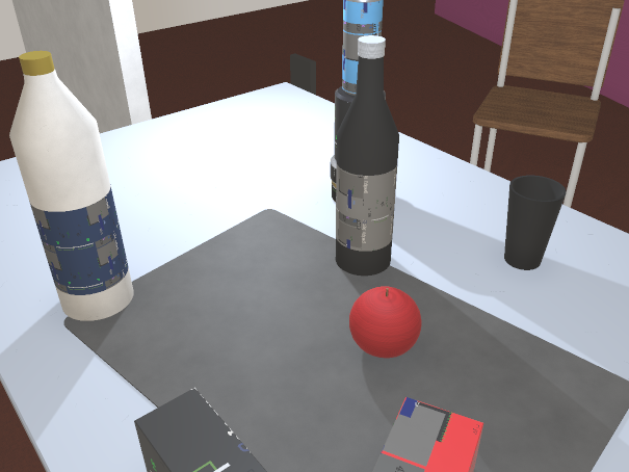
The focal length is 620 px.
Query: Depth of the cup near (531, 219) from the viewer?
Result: 77.8 centimetres
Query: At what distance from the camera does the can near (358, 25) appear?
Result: 81.9 centimetres
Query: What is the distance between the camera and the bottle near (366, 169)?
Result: 73.2 centimetres
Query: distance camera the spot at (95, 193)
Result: 67.6 centimetres
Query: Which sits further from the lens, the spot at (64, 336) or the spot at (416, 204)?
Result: the spot at (416, 204)
